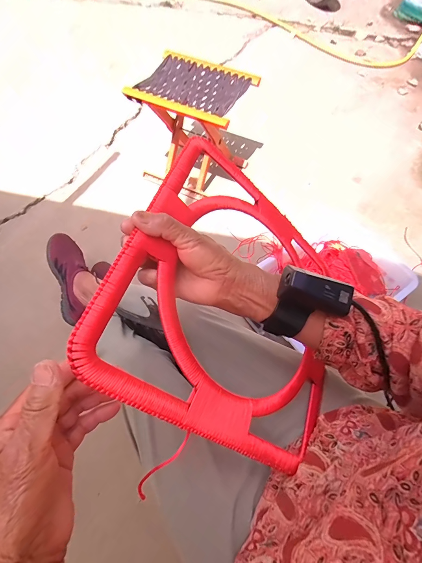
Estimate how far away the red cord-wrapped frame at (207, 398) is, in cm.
37.4
